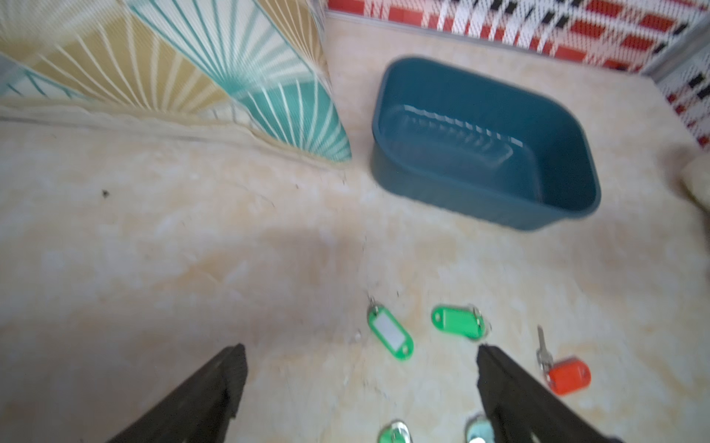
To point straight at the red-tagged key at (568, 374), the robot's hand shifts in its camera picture down.
